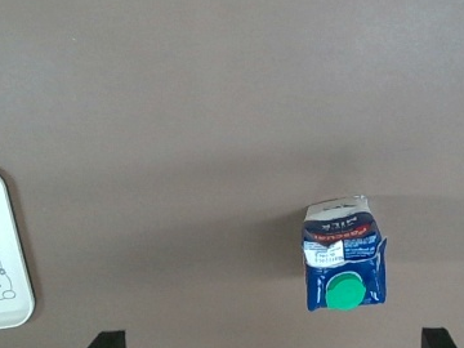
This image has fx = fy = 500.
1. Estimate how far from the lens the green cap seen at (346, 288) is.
Maybe 42.2 cm.
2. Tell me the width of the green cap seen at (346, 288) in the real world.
3.3 cm
